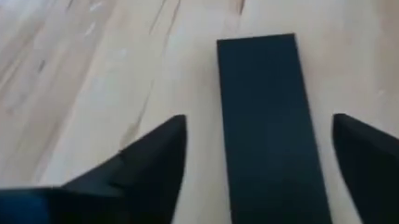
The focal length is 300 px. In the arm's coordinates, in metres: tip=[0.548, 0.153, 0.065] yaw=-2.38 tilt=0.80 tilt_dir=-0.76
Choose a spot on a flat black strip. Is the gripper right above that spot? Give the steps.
Flat black strip: at (260, 128)
Spot straight below the gripper: (262, 159)
Error right in the picture: about 0.000 m
Error up in the picture: about 0.016 m
Picture right, in the arm's axes = (cos(yaw), sin(yaw)) = (cos(-2.38), sin(-2.38)) = (-0.724, -0.690)
Picture up, in the arm's axes = (-sin(yaw), cos(yaw)) = (0.690, -0.724)
Move = error right * picture right + error up * picture up = 0.000 * (-0.724, -0.690) + 0.016 * (0.690, -0.724) = (0.011, -0.012) m
Target = tip + move = (0.548, 0.153) + (0.011, -0.012) = (0.559, 0.141) m
Length of the move = sqrt(0.011^2 + (-0.012)^2) = 0.016 m
Lined up (within 0.02 m)? 0.016 < 0.02, so yes
